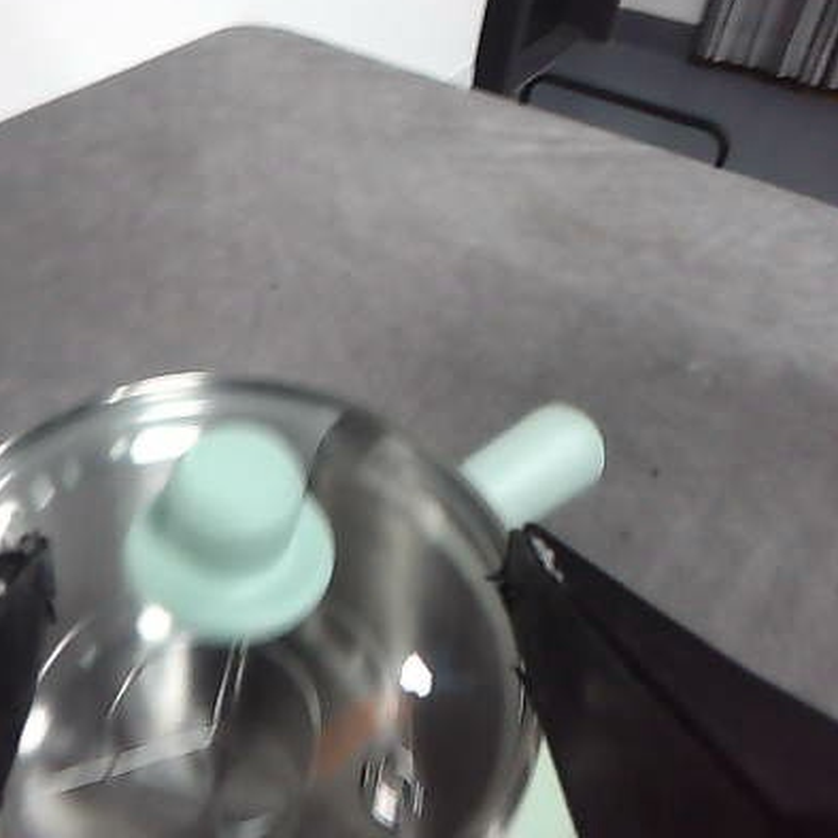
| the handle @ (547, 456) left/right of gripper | Right |
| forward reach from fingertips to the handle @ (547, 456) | 7.5 inches |
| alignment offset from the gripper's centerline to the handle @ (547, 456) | Right: 3.5 inches, down: 3.4 inches |
